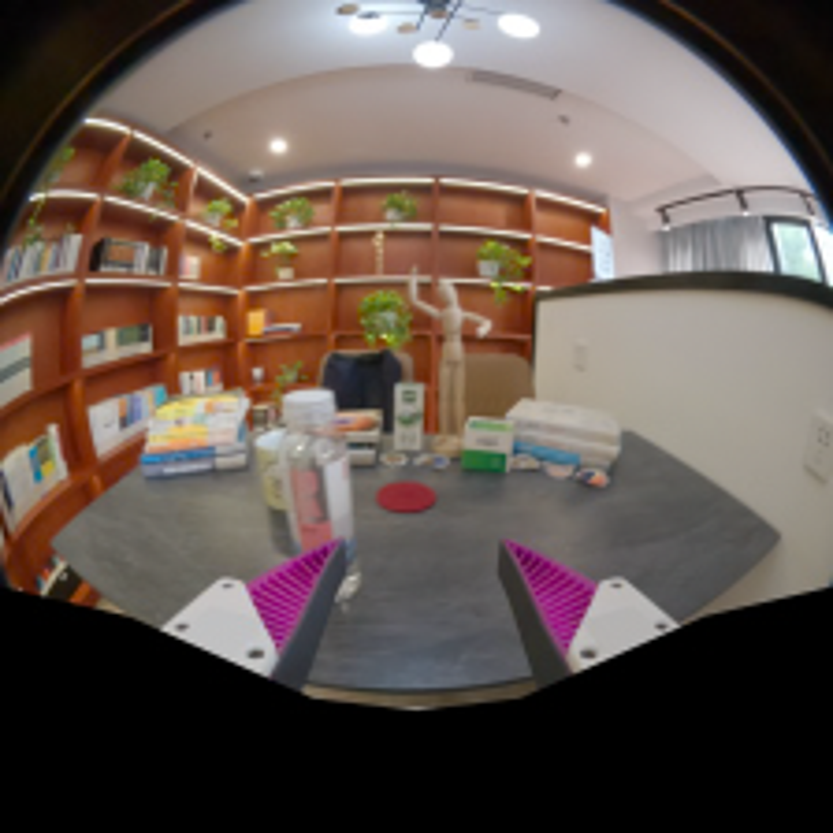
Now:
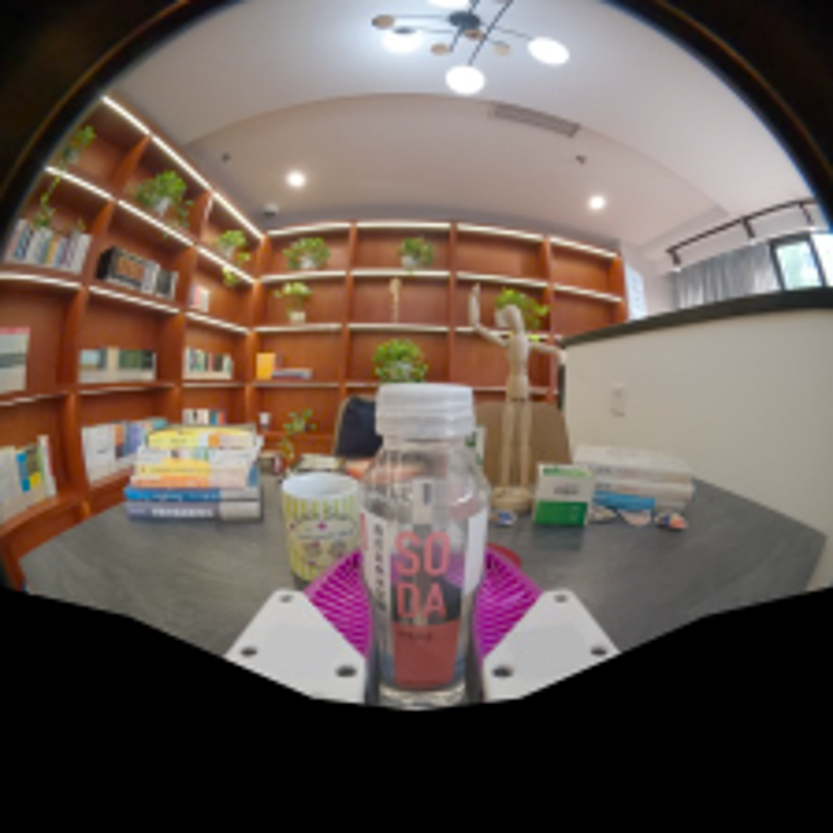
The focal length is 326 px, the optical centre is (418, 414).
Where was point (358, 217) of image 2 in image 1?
[342, 176]
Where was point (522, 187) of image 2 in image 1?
[505, 144]
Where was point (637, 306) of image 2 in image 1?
[605, 268]
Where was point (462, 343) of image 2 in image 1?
hidden
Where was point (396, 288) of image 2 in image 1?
[380, 241]
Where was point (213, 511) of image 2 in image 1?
[211, 464]
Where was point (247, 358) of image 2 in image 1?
[238, 317]
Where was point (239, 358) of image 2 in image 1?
[231, 317]
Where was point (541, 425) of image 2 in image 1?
[507, 377]
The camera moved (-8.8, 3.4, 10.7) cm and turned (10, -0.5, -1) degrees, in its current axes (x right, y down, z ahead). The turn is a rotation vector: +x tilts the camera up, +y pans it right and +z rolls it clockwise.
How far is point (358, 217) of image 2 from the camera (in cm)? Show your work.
Same point in image 1: (342, 176)
Lens distortion: too large to triangulate
Depth by eye ~ 235.9 cm
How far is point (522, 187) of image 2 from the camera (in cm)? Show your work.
Same point in image 1: (505, 144)
Lens distortion: too large to triangulate
Depth by eye ~ 193.6 cm
